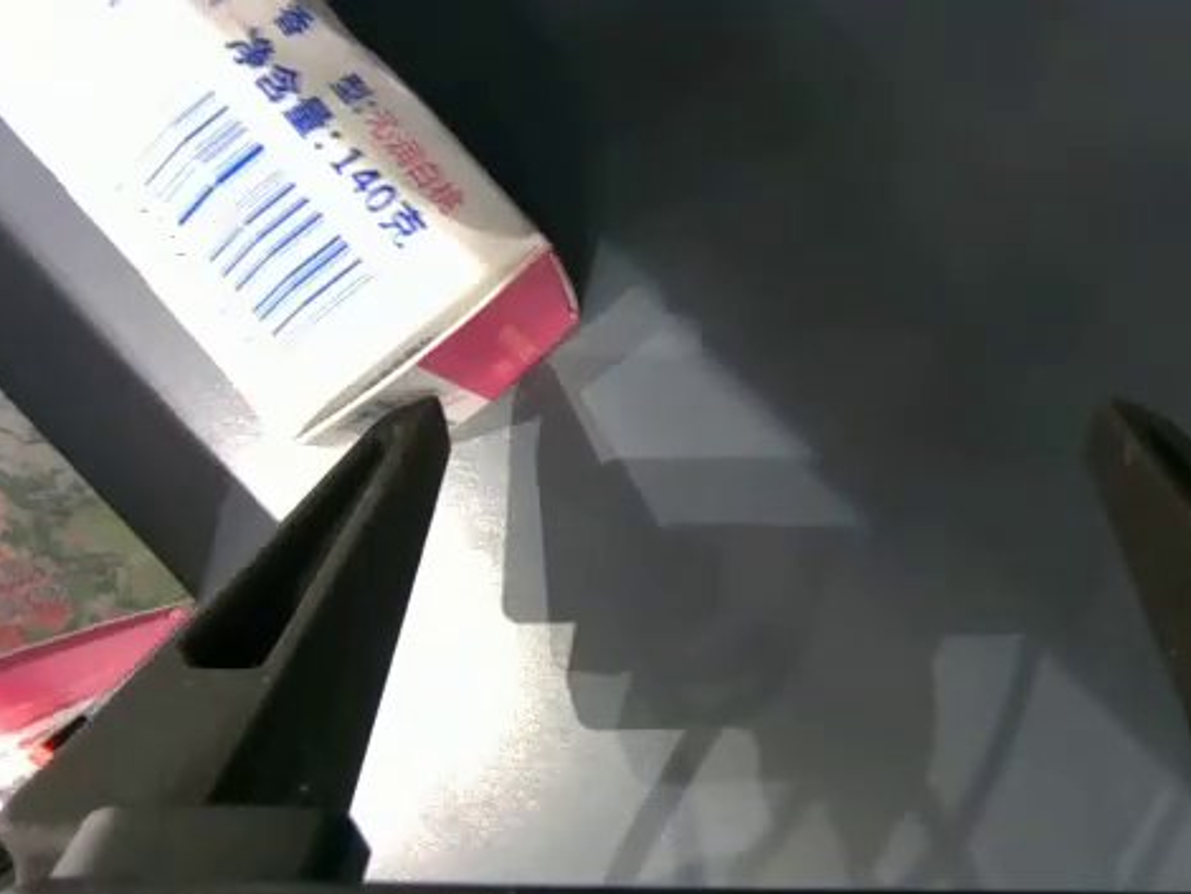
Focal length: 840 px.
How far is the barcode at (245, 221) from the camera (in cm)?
10.4
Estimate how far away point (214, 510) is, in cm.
16.3
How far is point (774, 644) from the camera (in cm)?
16.5
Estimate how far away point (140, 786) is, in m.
0.068
